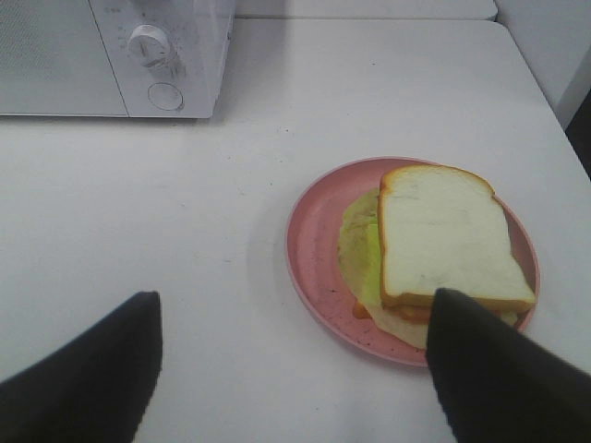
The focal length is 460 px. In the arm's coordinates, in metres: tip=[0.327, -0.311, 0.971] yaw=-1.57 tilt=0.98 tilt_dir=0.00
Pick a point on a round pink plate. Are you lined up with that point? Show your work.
Round pink plate: at (309, 244)
Going straight down, the gripper lands: below the image
Error right in the image ≈ 0.022 m
Error up in the image ≈ 0.170 m
Image right, in the arm's axes = (cos(yaw), sin(yaw)) = (cos(-1.57), sin(-1.57)) = (0.001, -1.000)
Image up, in the arm's axes = (-sin(yaw), cos(yaw)) = (1.000, 0.001)
Move = error right * image right + error up * image up = 0.022 * (0.001, -1.000) + 0.170 * (1.000, 0.001) = (0.170, -0.022) m
Goal = tip + move = (0.327, -0.311) + (0.170, -0.022) = (0.497, -0.333) m
Distance to move = sqrt(0.170^2 + (-0.022)^2) = 0.171 m
Lined up (within 0.02 m)? 0.171 >= 0.02, so no
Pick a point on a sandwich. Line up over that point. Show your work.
Sandwich: at (443, 240)
Going straight down, the gripper lands: below the image
Error right in the image ≈ 0.126 m
Error up in the image ≈ 0.145 m
Image right, in the arm's axes = (cos(yaw), sin(yaw)) = (cos(-1.57), sin(-1.57)) = (0.001, -1.000)
Image up, in the arm's axes = (-sin(yaw), cos(yaw)) = (1.000, 0.001)
Move = error right * image right + error up * image up = 0.126 * (0.001, -1.000) + 0.145 * (1.000, 0.001) = (0.145, -0.126) m
Goal = tip + move = (0.327, -0.311) + (0.145, -0.126) = (0.472, -0.437) m
Distance to move = sqrt(0.145^2 + (-0.126)^2) = 0.192 m
Lined up to begin with (within 0.02 m)? 0.192 >= 0.02, so no
